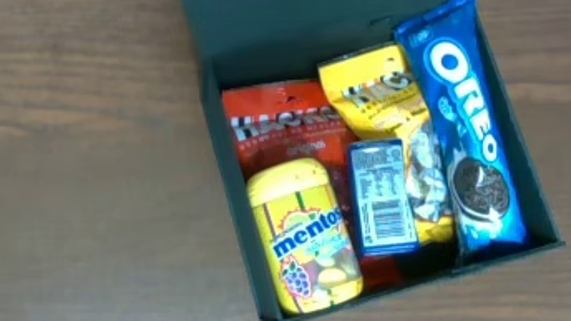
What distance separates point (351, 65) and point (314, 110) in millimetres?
42

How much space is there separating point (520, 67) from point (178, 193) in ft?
1.013

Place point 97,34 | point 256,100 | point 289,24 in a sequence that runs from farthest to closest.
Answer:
1. point 97,34
2. point 256,100
3. point 289,24

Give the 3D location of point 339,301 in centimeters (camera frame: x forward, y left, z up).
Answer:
(32.8, -3.2, -8.6)

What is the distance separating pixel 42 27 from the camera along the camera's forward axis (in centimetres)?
42.6

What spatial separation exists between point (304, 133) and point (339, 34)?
7.3cm

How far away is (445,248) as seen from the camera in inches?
16.02

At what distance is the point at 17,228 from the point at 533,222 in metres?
0.368

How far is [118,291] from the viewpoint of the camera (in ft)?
1.275

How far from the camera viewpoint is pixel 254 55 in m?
0.376

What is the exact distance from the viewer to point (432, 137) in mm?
401

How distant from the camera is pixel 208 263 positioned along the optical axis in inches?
15.92

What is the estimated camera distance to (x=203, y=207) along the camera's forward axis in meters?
0.414

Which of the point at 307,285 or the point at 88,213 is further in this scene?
the point at 88,213

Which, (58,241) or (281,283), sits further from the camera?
(58,241)

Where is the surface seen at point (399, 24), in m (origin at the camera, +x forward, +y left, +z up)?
(0.399, -0.080, 0.096)

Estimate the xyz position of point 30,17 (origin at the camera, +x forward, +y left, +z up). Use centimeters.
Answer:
(42.7, 20.9, 11.7)

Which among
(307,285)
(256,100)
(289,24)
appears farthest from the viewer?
(256,100)

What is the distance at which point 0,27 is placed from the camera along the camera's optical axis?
1.381 feet

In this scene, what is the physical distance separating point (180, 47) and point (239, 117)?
93mm

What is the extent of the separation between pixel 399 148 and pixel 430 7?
0.329 feet

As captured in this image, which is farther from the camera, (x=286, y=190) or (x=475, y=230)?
(x=475, y=230)

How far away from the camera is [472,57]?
38.2cm
